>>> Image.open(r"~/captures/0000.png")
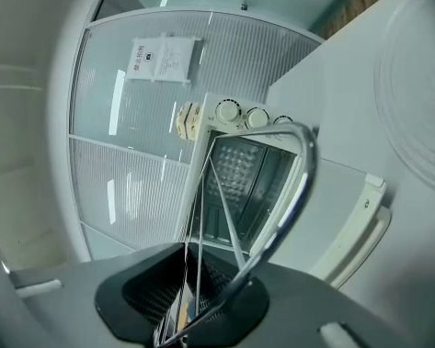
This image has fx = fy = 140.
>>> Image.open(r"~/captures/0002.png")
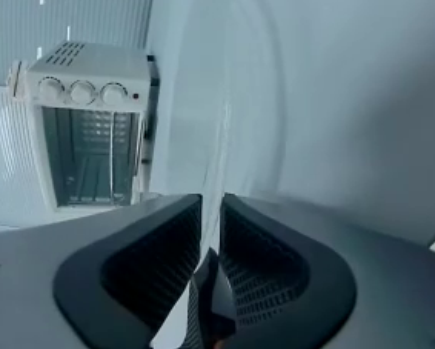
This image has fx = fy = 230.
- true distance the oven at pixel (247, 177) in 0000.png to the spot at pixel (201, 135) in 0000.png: 33.2 centimetres
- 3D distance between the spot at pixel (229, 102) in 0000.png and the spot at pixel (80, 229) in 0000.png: 220.2 centimetres
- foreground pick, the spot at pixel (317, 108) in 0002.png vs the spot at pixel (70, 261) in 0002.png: The spot at pixel (70, 261) in 0002.png
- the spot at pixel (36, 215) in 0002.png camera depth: 137.3 centimetres
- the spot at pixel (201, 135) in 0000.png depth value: 29.3 centimetres
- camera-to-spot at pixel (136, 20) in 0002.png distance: 75.1 centimetres
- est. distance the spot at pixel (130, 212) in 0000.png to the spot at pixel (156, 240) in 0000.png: 35.9 centimetres
